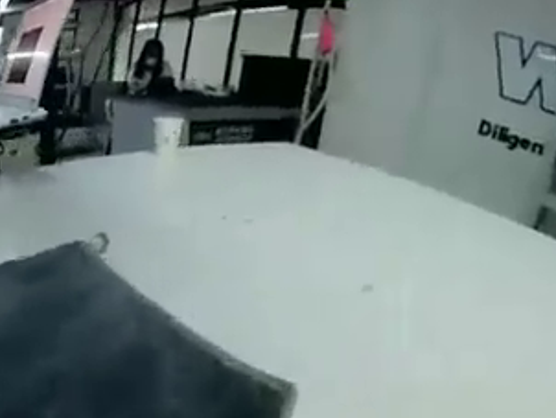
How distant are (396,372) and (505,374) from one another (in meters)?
0.108

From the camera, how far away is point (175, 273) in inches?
15.35

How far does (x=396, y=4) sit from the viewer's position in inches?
95.94

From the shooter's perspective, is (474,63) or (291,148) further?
(474,63)

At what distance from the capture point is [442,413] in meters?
0.234

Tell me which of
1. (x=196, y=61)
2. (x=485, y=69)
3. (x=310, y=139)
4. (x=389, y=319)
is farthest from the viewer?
(x=196, y=61)

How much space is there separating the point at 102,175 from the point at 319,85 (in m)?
2.331

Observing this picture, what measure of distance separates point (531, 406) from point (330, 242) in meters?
0.326

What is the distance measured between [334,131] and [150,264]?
2597 mm

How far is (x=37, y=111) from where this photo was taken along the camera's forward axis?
1.896 ft

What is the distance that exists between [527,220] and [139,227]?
2401mm

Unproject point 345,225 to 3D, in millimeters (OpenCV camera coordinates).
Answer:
(101, 24, 580)

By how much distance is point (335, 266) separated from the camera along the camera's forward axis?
449mm

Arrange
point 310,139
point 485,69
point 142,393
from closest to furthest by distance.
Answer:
1. point 142,393
2. point 485,69
3. point 310,139

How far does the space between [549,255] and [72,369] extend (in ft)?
2.491

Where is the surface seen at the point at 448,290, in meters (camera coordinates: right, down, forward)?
(0.201, 0.093, 0.422)

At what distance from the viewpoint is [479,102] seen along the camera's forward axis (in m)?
2.265

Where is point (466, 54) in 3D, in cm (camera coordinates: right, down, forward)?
(120.4, -108.9, 225.4)

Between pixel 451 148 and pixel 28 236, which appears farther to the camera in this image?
pixel 451 148

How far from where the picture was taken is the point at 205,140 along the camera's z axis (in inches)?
96.16

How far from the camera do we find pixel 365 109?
2.701 metres

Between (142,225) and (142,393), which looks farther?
(142,225)

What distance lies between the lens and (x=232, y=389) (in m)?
0.221
